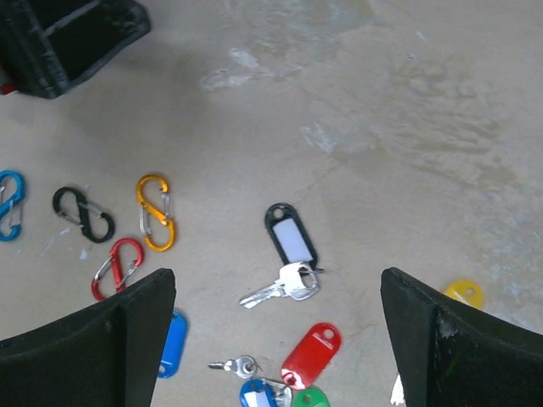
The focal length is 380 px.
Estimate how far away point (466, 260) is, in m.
0.222
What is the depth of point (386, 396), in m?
0.233
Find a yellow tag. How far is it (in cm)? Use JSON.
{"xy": [466, 292], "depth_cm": 22.1}
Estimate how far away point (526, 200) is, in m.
0.216
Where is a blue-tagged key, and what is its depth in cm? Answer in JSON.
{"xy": [176, 336], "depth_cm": 25.1}
